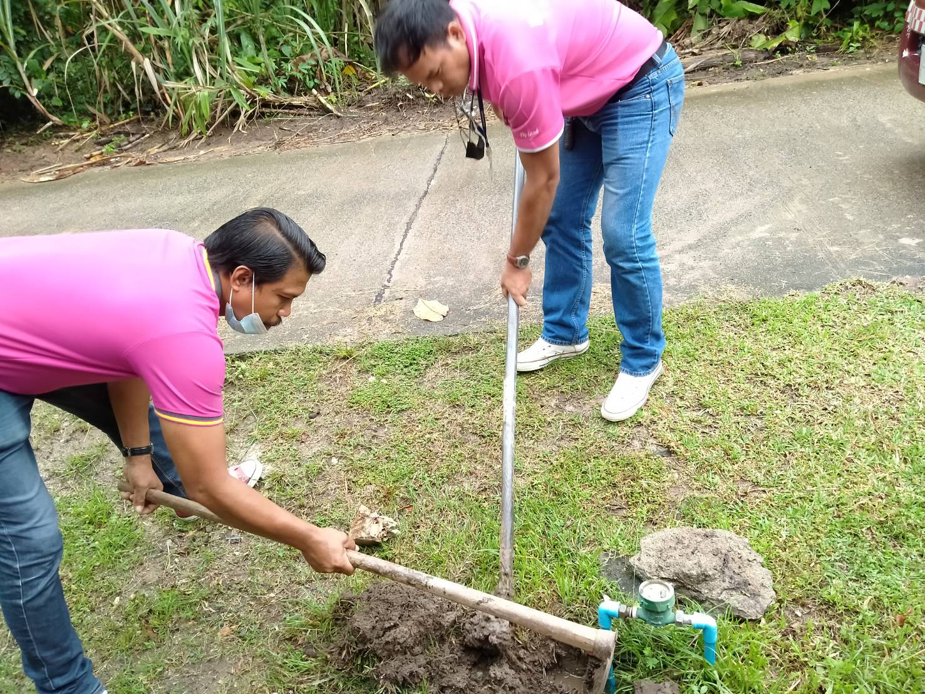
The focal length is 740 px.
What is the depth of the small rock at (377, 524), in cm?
249.2
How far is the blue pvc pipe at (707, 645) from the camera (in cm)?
184.5
